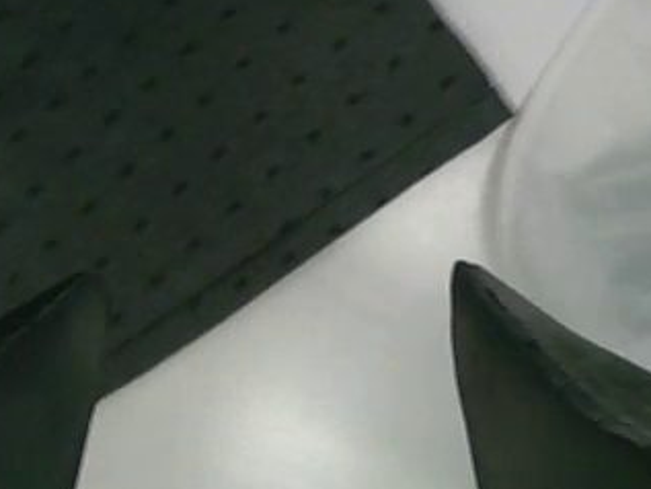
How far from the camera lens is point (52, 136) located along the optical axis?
0.31 meters

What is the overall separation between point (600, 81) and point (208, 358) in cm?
19.8

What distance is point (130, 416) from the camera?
34.9 cm

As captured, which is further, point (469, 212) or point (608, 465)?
point (469, 212)

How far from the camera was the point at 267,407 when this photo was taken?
0.35 meters

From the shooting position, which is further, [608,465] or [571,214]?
[571,214]

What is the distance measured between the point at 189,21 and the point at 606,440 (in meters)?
0.26

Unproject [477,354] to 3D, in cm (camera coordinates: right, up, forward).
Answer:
(2.4, -1.7, 12.9)

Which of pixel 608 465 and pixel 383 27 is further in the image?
pixel 383 27

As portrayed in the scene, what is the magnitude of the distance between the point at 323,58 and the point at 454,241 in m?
0.09

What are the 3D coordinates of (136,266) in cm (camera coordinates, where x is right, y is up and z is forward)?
(-7.4, -0.8, 32.0)

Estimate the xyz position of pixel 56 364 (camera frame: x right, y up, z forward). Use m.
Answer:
(-0.039, -0.017, 0.118)

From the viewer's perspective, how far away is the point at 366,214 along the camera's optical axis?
0.33m

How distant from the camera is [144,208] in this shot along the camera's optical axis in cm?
31.5

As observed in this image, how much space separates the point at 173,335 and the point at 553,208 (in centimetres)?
16.0

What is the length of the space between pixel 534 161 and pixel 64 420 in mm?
252

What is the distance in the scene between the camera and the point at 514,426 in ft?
0.35

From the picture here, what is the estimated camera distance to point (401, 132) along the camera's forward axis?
1.051ft

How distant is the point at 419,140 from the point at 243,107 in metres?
0.07

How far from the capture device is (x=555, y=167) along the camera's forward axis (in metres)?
0.33

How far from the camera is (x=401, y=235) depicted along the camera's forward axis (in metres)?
0.34
